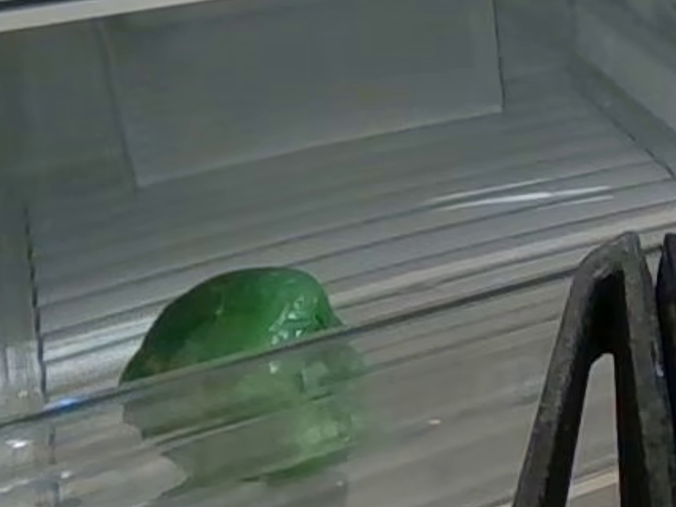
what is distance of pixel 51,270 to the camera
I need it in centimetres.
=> about 53.3 cm
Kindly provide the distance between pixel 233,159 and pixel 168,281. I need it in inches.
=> about 3.7 in
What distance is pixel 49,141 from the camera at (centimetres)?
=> about 58.6 cm
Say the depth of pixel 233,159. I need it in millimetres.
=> about 587 mm
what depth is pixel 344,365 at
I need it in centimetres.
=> about 25.6 cm
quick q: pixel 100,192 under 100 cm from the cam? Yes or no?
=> yes
